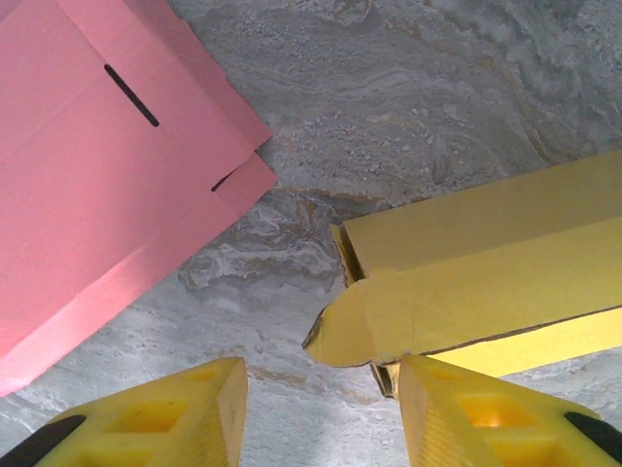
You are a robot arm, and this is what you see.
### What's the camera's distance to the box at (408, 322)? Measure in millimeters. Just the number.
142

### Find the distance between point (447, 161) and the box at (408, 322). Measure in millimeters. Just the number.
133

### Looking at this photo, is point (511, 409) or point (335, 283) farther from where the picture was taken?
point (335, 283)

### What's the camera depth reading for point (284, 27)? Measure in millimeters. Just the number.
225

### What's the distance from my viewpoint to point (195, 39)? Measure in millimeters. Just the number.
220

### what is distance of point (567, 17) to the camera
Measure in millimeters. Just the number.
222

